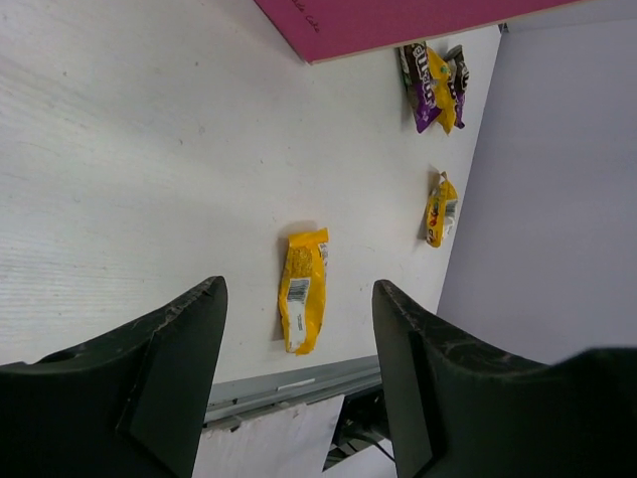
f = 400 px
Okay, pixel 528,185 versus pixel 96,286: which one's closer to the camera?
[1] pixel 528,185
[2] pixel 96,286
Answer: [2]
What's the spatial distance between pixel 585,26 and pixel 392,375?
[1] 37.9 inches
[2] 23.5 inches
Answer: [1]
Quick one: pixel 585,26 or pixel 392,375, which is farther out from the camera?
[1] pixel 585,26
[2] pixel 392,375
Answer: [1]
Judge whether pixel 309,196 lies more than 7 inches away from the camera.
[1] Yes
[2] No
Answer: [1]
